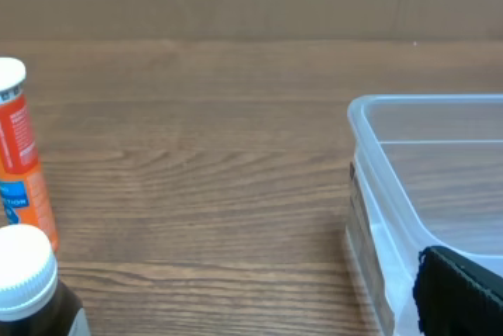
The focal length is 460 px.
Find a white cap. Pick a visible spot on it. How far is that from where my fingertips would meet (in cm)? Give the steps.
Where the fingertips would meet: pixel (192, 262), depth ≈ 9.5 cm
White cap: pixel (18, 273), depth ≈ 16.2 cm
Forward = object depth − fingertip depth = 16.2 − 9.5 = 6.7 cm
Right of the fingertips ≈ -6.3 cm
Down from the fingertips ≈ 2.8 cm
Straight-line distance = √(forward² + right² + down²) = √(6.7² + (-6.3)² + 2.8²) = 9.6 cm
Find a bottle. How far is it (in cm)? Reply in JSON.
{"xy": [37, 324], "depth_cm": 16.7}
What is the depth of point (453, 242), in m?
0.31
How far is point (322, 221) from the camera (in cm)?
32.8
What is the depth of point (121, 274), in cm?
29.2
